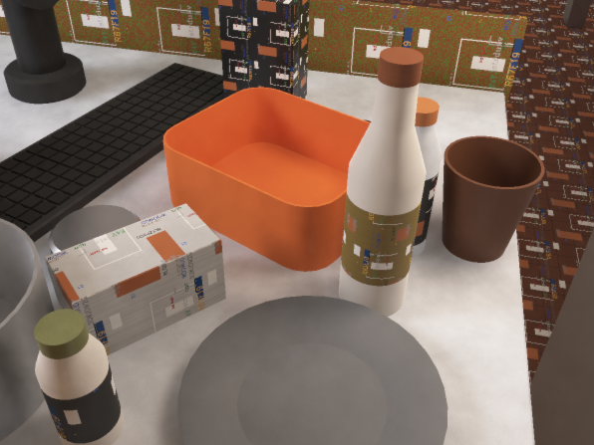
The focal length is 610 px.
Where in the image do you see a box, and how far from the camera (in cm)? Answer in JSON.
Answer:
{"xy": [141, 276], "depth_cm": 47.5}

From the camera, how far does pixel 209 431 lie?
1.422ft

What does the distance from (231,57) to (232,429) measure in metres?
0.48

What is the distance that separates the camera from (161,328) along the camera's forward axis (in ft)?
1.71

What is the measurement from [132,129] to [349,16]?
36.5cm

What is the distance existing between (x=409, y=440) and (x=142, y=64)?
2.372 feet

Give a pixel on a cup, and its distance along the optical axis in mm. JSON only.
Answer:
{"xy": [480, 206], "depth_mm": 543}

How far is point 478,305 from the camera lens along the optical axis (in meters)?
0.55

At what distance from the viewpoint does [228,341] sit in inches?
19.52

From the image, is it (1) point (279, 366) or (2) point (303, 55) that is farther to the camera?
(2) point (303, 55)

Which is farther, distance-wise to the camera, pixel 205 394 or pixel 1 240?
pixel 1 240

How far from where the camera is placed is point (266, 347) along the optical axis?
1.642 feet

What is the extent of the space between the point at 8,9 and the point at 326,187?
0.47 m

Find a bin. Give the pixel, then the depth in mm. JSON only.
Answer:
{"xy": [273, 161], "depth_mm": 725}

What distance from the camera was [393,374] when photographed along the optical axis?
1.570ft

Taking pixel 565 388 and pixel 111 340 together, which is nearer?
pixel 111 340

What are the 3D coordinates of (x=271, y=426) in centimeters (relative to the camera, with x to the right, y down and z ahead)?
(-1.9, 14.9, 44.6)

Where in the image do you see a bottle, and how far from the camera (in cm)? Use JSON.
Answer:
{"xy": [77, 383], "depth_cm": 38.5}

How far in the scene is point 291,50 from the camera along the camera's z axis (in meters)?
0.72

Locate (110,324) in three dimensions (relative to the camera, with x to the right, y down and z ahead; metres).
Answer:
(-0.147, 0.080, 0.482)

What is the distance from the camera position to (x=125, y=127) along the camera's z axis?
2.474ft
